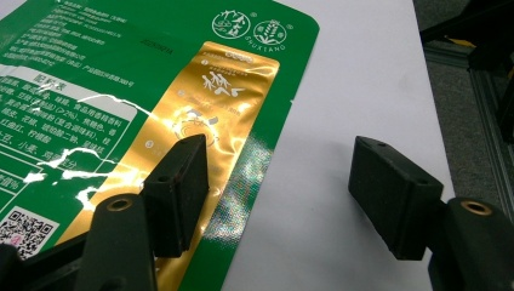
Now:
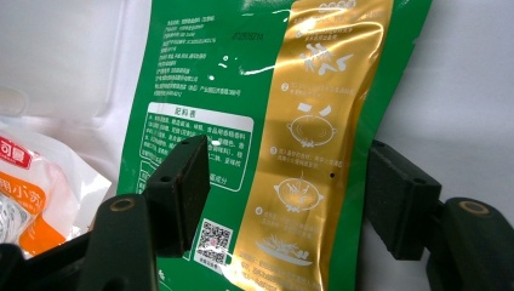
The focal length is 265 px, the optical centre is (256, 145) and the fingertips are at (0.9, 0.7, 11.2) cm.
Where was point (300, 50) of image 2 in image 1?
[203, 72]
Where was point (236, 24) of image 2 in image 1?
[149, 35]
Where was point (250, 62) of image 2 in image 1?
[152, 64]
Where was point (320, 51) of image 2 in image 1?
[220, 79]
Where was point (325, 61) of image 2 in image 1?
[222, 86]
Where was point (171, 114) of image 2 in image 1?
[26, 79]
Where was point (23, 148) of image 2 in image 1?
out of view
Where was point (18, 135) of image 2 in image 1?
out of view
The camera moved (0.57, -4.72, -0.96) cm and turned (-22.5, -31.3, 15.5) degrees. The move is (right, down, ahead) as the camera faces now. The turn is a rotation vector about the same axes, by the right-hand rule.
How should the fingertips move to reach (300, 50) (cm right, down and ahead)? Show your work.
Match in image 1: (203, 72)
Lens distortion: small
With the camera's turn undone = (203, 72) rotated by (22.5, 31.3, -15.5) degrees = (317, -65)
Disparity in y = -65 - 50 = -115 px
Pixels from centre = -65 - 145 = -210 px
Depth = (focal length * move down - pixels from centre * move ahead) / disparity = (265 * (-4.72) - (-210) * (-0.96)) / (-115) = (-1250.8 - 201.6) / (-115) = -1452.4 / (-115) = 12.6 cm
Right of the camera = (x - centre x) * depth / focal length = (300 - 256) * 12.6 / 265 = 2.1 cm
Down from the camera = (y - centre y) * depth / focal length = (50 - 145) * 12.6 / 265 = -4.5 cm
Offset = (right, down, depth) - fingertips = (2.1, -4.5, 12.6) - (0.9, 0.7, 11.2) = (1.2, -5.2, 1.4) cm
Between the fingers? no
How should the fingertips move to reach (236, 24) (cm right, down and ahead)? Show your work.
Match in image 1: (149, 35)
Lens distortion: small
With the camera's turn undone = (149, 35) rotated by (22.5, 31.3, -15.5) degrees = (247, -77)
Disparity in y = -77 - 24 = -101 px
Pixels from centre = -77 - 145 = -222 px
Depth = (focal length * move down - pixels from centre * move ahead) / disparity = (265 * (-4.72) - (-222) * (-0.96)) / (-101) = (-1250.8 - 213.12) / (-101) = -1463.92 / (-101) = 14.5 cm
Right of the camera = (x - centre x) * depth / focal length = (236 - 256) * 14.5 / 265 = -1.1 cm
Down from the camera = (y - centre y) * depth / focal length = (24 - 145) * 14.5 / 265 = -6.6 cm
Offset = (right, down, depth) - fingertips = (-1.1, -6.6, 14.5) - (0.9, 0.7, 11.2) = (-2.0, -7.3, 3.3) cm
Between the fingers? no
